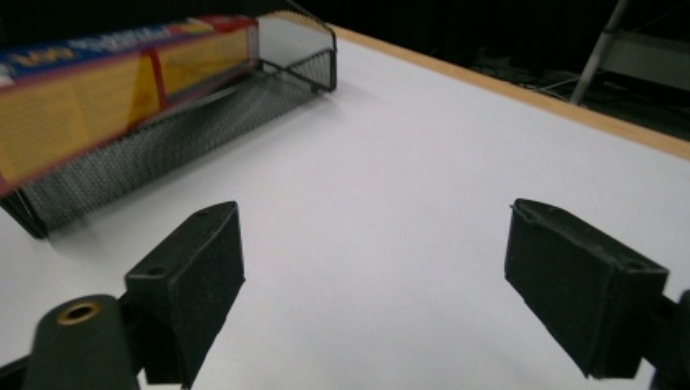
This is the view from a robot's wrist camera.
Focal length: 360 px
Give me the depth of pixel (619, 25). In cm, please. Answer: 126.3
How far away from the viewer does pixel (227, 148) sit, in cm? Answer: 33.8
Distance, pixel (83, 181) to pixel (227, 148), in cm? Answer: 11.9
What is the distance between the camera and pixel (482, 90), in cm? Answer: 41.6
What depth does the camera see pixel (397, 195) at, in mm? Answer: 293
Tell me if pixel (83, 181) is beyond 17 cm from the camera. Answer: yes
